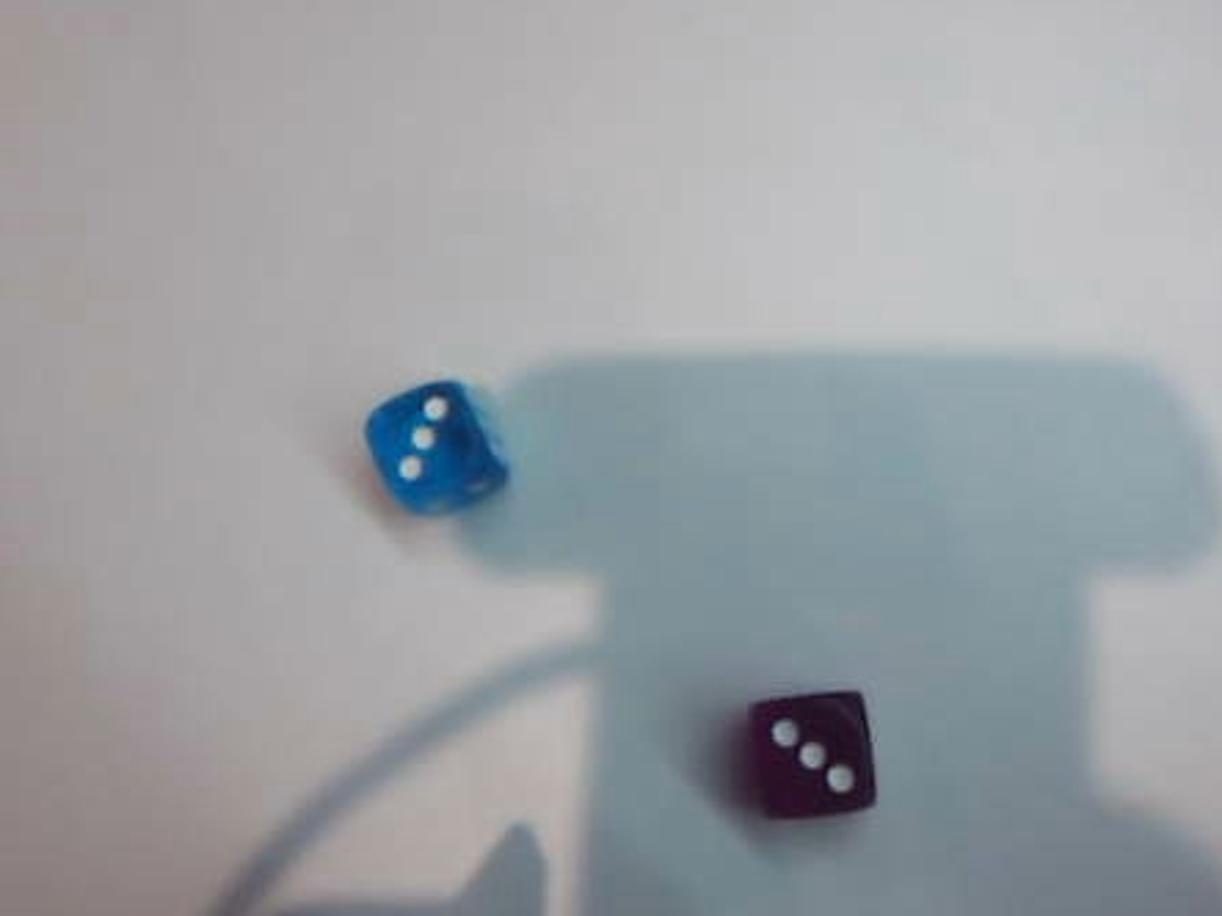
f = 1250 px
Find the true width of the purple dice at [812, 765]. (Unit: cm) 1.2 centimetres
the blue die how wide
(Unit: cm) 1.2 centimetres
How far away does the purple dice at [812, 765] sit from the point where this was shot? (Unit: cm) 12.5 centimetres
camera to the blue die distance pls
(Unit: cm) 13.5 centimetres
